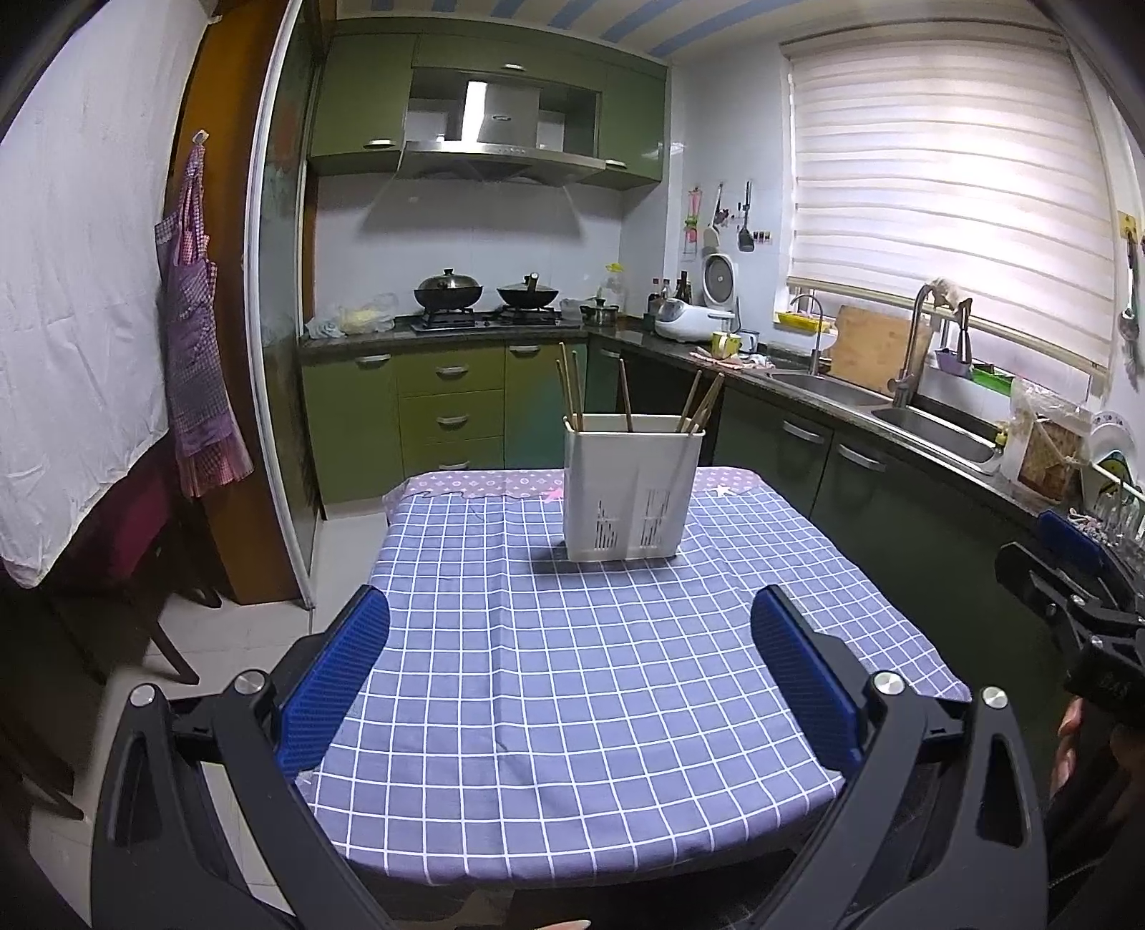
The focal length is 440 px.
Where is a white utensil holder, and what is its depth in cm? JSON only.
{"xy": [626, 482], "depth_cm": 45.9}
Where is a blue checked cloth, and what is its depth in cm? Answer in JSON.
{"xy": [550, 718], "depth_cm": 30.4}
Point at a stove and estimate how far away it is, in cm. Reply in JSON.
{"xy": [451, 321], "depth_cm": 189.5}
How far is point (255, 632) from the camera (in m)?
1.139
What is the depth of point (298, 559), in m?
1.222
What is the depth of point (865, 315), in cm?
126.3
